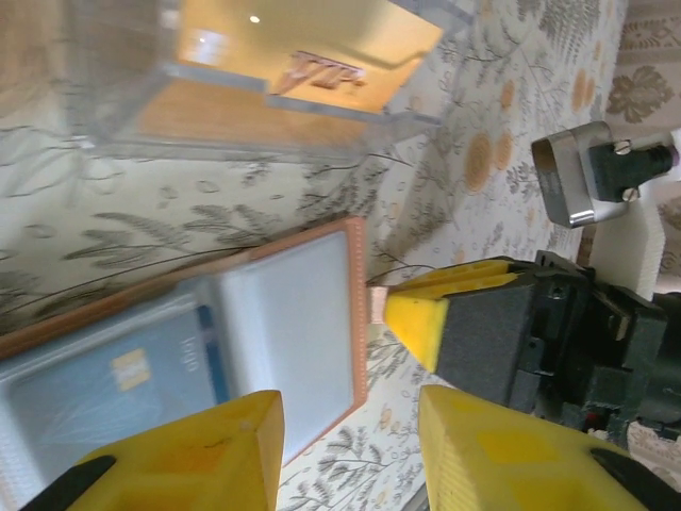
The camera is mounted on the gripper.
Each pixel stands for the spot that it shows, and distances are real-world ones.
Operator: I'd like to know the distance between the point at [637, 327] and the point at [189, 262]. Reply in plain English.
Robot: The point at [637, 327] and the point at [189, 262] are 15.6 centimetres apart.
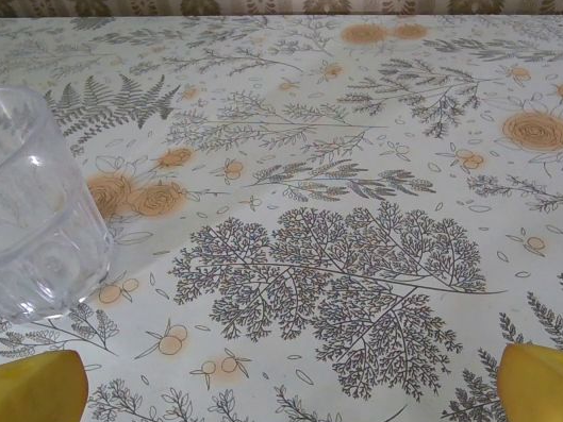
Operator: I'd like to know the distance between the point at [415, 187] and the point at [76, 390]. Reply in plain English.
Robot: The point at [415, 187] and the point at [76, 390] are 19.9 centimetres apart.
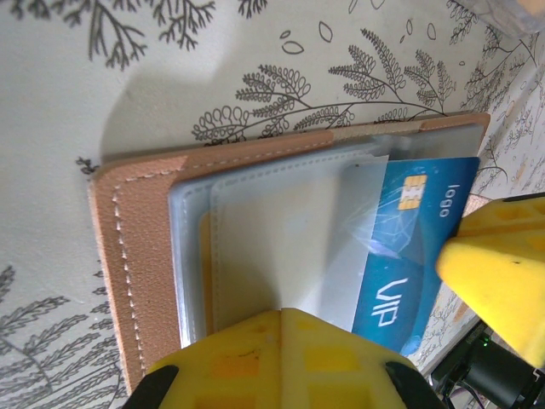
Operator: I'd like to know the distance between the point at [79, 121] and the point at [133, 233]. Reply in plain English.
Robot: The point at [79, 121] and the point at [133, 233] are 2.1 centimetres apart.
